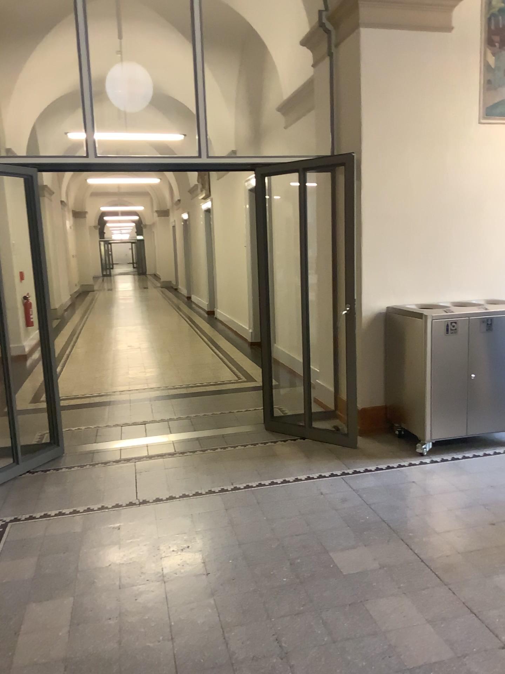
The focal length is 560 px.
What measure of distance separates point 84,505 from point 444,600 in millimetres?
2073

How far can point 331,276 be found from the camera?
4.71m

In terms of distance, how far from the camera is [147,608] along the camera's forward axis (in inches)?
93.4

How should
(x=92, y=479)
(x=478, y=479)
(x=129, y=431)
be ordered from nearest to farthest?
(x=478, y=479), (x=92, y=479), (x=129, y=431)

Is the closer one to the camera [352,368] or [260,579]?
[260,579]

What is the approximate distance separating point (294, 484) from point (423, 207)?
2.31 meters

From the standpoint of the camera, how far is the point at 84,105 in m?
4.09

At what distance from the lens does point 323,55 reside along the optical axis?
463cm

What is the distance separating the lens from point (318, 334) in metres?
4.99

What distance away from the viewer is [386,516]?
3070 mm

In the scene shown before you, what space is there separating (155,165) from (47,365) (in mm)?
1656

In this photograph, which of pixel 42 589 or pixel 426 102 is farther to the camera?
pixel 426 102

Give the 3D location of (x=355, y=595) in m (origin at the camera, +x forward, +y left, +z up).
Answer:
(2.40, -0.45, -1.14)

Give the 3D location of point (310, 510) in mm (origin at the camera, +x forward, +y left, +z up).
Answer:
(3170, -335, -1029)

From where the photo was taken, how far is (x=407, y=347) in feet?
13.1

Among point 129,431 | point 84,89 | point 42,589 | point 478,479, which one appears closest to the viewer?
point 42,589

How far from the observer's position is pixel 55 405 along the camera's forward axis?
4129 millimetres

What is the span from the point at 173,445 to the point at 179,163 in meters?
2.14

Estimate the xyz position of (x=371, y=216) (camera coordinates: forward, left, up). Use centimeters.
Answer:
(421, -90, 86)

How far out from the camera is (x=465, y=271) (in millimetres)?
4445

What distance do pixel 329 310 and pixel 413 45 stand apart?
6.96 feet

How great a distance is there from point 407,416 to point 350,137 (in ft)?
7.06

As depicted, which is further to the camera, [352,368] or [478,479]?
[352,368]
